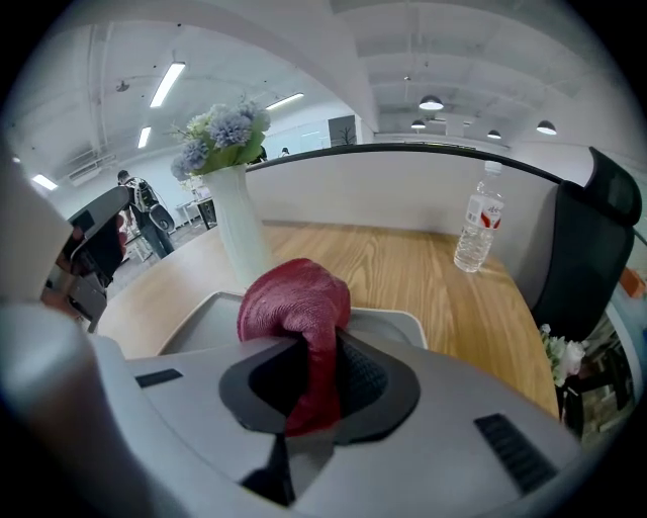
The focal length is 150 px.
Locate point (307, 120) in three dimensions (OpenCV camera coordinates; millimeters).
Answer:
(-544, -4238, 3935)

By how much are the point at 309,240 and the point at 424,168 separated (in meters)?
0.391

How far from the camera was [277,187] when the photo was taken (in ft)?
1.885

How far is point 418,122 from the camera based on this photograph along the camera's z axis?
3894mm

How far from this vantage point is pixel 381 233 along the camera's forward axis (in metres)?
0.453

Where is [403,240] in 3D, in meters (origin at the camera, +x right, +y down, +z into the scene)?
(0.225, -0.040, 0.407)

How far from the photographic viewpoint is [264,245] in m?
0.285

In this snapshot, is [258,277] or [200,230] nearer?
[258,277]

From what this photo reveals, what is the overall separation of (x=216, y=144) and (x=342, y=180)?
38.2 centimetres

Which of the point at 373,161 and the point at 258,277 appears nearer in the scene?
the point at 258,277

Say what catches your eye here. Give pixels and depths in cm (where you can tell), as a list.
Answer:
- cloth [296,300]: 9.6 cm
- black chair [591,253]

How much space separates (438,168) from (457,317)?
0.370m

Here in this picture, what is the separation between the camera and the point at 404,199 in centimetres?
41.3

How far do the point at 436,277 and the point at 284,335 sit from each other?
31.3cm

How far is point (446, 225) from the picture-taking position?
1.292 feet

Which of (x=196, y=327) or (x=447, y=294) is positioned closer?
(x=196, y=327)

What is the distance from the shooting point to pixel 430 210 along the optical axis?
395mm

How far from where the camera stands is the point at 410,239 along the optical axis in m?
0.407
